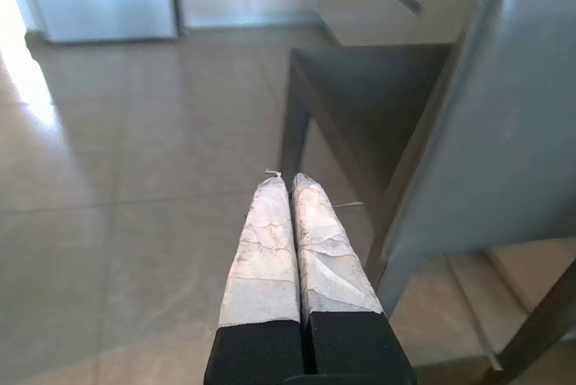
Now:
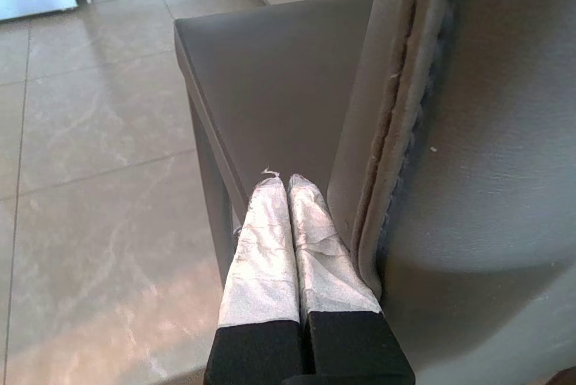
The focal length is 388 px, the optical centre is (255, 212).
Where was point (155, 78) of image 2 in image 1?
[240, 113]
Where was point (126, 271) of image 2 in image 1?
[206, 291]
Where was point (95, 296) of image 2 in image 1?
[177, 309]
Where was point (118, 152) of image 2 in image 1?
[204, 178]
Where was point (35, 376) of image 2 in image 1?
[122, 372]
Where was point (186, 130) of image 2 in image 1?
[266, 166]
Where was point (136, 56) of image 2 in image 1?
[224, 90]
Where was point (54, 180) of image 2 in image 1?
[146, 195]
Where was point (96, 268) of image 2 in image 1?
[179, 283]
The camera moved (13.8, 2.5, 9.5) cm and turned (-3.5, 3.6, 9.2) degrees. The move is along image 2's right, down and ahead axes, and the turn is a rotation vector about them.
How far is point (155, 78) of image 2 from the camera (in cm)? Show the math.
Match in image 1: (240, 113)
Lens distortion: small
With the camera's turn undone = (240, 113) rotated by (3.5, -3.6, -9.2) degrees = (197, 93)
Shift in x = 197 - 155 = 42 px
Pixels from centre = 197 - 255 = -58 px
Depth = (focal length · move right - pixels from centre · move ahead) / shift = (388 · 13.8 - (-58) · 9.5) / 42 = (5354.4 - (-551)) / 42 = 5905.4 / 42 = 140.6 cm
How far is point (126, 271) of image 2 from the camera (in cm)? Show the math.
Match in image 1: (206, 291)
Lens distortion: small
With the camera's turn undone = (206, 291) rotated by (3.5, -3.6, -9.2) degrees = (193, 276)
Shift in x = 193 - 126 = 67 px
Pixels from centre = 193 - 255 = -62 px
Depth = (focal length · move right - pixels from centre · move ahead) / shift = (388 · 13.8 - (-62) · 9.5) / 67 = (5354.4 - (-589)) / 67 = 5943.4 / 67 = 88.7 cm
